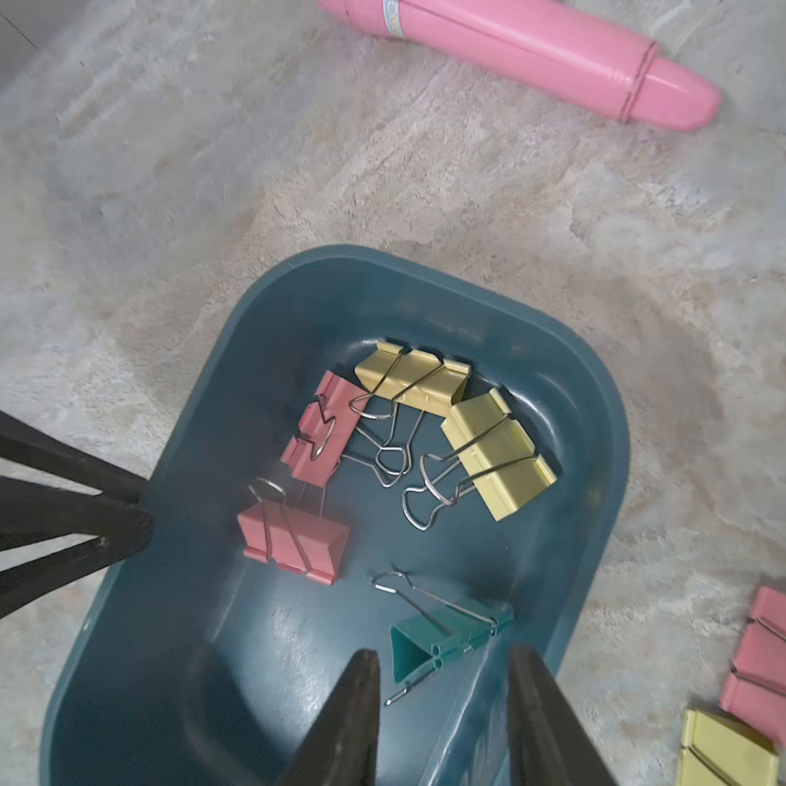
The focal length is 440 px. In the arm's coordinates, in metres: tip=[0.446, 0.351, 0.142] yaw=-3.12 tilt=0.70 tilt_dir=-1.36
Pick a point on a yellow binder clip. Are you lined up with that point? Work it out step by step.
Yellow binder clip: pixel (726, 754)
Spot straight below the gripper: (484, 591)
Error right in the picture ≈ 0.093 m
Error up in the picture ≈ -0.053 m
Picture right, in the arm's axes = (cos(yaw), sin(yaw)) = (cos(-3.12), sin(-3.12)) = (-1.000, -0.022)
Picture up, in the arm's axes = (-sin(yaw), cos(yaw)) = (0.022, -1.000)
Move = error right × picture right + error up × picture up = 0.093 × (-1.000, -0.022) + (-0.053) × (0.022, -1.000) = (-0.094, 0.051) m
Goal = tip + move = (0.446, 0.351) + (-0.094, 0.051) = (0.352, 0.402) m
Length of the move = √((-0.094)² + 0.051²) = 0.107 m
Lined up (within 0.02 m)? 0.107 ≥ 0.02, so no
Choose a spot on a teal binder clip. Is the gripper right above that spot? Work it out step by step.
Teal binder clip: pixel (442, 634)
Spot straight below the gripper: (484, 591)
Error right in the picture ≈ -0.013 m
Error up in the picture ≈ -0.011 m
Picture right, in the arm's axes = (cos(yaw), sin(yaw)) = (cos(-3.12), sin(-3.12)) = (-1.000, -0.022)
Picture up, in the arm's axes = (-sin(yaw), cos(yaw)) = (0.022, -1.000)
Move = error right × picture right + error up × picture up = -0.013 × (-1.000, -0.022) + (-0.011) × (0.022, -1.000) = (0.013, 0.011) m
Goal = tip + move = (0.446, 0.351) + (0.013, 0.011) = (0.459, 0.362) m
Length of the move = √(0.013² + 0.011²) = 0.017 m
Lined up (within 0.02 m)? 0.017 < 0.02, so yes
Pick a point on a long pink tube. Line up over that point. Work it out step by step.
Long pink tube: pixel (538, 42)
Spot straight below the gripper: (484, 591)
Error right in the picture ≈ 0.032 m
Error up in the picture ≈ 0.243 m
Picture right, in the arm's axes = (cos(yaw), sin(yaw)) = (cos(-3.12), sin(-3.12)) = (-1.000, -0.022)
Picture up, in the arm's axes = (-sin(yaw), cos(yaw)) = (0.022, -1.000)
Move = error right × picture right + error up × picture up = 0.032 × (-1.000, -0.022) + 0.243 × (0.022, -1.000) = (-0.027, -0.244) m
Goal = tip + move = (0.446, 0.351) + (-0.027, -0.244) = (0.419, 0.107) m
Length of the move = √((-0.027)² + (-0.244)²) = 0.245 m
Lined up to begin with (within 0.02 m)? 0.245 ≥ 0.02, so no
